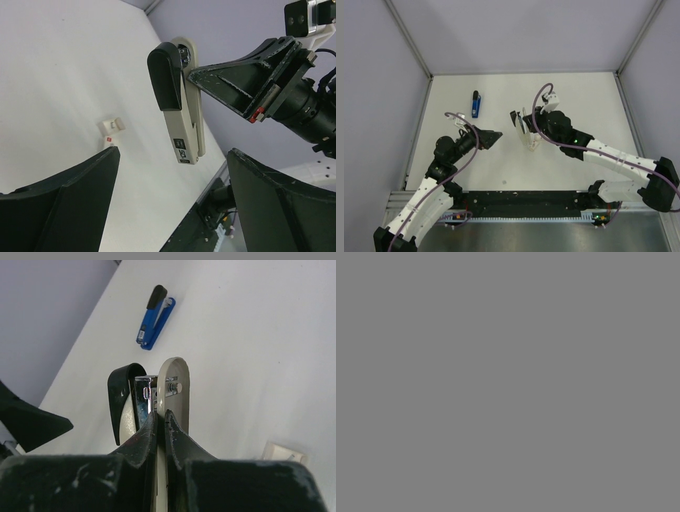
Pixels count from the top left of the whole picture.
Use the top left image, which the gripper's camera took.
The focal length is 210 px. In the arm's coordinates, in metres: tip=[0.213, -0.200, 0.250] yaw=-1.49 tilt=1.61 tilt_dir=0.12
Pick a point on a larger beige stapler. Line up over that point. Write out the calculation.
Larger beige stapler: at (181, 105)
Going straight down, the gripper lands at: (45, 224)
Error right in the picture ≈ 0.019 m
Error up in the picture ≈ 0.074 m
Picture right, in the arm's axes = (cos(yaw), sin(yaw)) = (cos(-1.49), sin(-1.49)) = (0.081, -0.997)
Picture up, in the arm's axes = (-sin(yaw), cos(yaw)) = (0.997, 0.081)
Move = error right × picture right + error up × picture up = 0.019 × (0.081, -0.997) + 0.074 × (0.997, 0.081) = (0.075, -0.013) m
Target = tip + move = (0.213, -0.200) + (0.075, -0.013) = (0.288, -0.213) m
Length of the move = √(0.075² + (-0.013)²) = 0.076 m
Lined up before moving (within 0.02 m)? 0.076 ≥ 0.02, so no
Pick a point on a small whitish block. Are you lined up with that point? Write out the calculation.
Small whitish block: at (111, 128)
Going straight down, the gripper lands at: (45, 224)
Error right in the picture ≈ 0.050 m
Error up in the picture ≈ 0.207 m
Picture right, in the arm's axes = (cos(yaw), sin(yaw)) = (cos(-1.49), sin(-1.49)) = (0.081, -0.997)
Picture up, in the arm's axes = (-sin(yaw), cos(yaw)) = (0.997, 0.081)
Move = error right × picture right + error up × picture up = 0.050 × (0.081, -0.997) + 0.207 × (0.997, 0.081) = (0.210, -0.033) m
Target = tip + move = (0.213, -0.200) + (0.210, -0.033) = (0.423, -0.233) m
Length of the move = √(0.210² + (-0.033)²) = 0.213 m
Lined up (within 0.02 m)? 0.213 ≥ 0.02, so no
